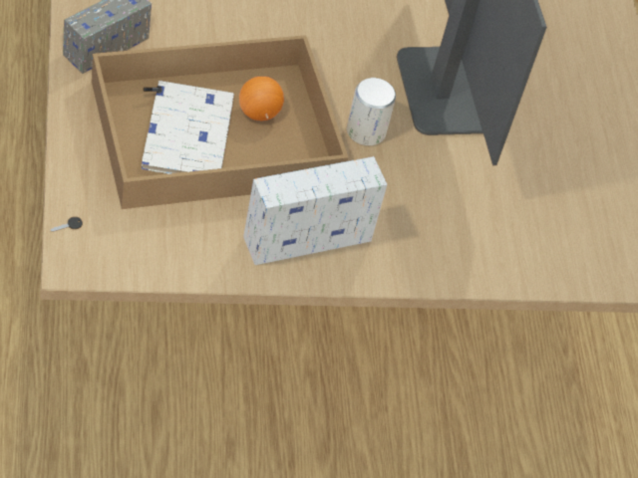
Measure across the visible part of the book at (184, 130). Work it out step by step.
Real span: about 13.7 cm
Endpoints: (150, 125), (226, 137)
Span in the image = sqrt((226 - 150)^2 + (137 - 125)^2) = 77 px
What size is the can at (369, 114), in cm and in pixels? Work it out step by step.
Real span: about 12.6 cm
Endpoints: (362, 144), (379, 79)
Span in the image = sqrt((379 - 362)^2 + (144 - 79)^2) = 67 px
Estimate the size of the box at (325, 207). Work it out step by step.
Real span: about 23.7 cm
Endpoints: (246, 223), (383, 196)
Span in the image = sqrt((383 - 246)^2 + (223 - 196)^2) = 140 px
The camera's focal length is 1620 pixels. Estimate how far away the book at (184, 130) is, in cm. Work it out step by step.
Depth = focal length * real span / span in the image = 1620 * 13.7 / 77 = 288.2 cm
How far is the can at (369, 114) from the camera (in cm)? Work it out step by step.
Depth = focal length * real span / span in the image = 1620 * 12.6 / 67 = 304.7 cm
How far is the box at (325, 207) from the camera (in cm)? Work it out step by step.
Depth = focal length * real span / span in the image = 1620 * 23.7 / 140 = 274.2 cm
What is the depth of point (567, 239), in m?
2.906
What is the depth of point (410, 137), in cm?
299.9
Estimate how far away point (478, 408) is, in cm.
359.2
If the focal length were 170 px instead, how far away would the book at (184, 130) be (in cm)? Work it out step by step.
Depth = focal length * real span / span in the image = 170 * 13.7 / 77 = 30.2 cm
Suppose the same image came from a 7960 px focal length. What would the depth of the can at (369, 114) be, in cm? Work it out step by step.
Depth = focal length * real span / span in the image = 7960 * 12.6 / 67 = 1497.0 cm
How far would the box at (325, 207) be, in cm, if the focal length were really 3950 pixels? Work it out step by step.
Depth = focal length * real span / span in the image = 3950 * 23.7 / 140 = 668.7 cm
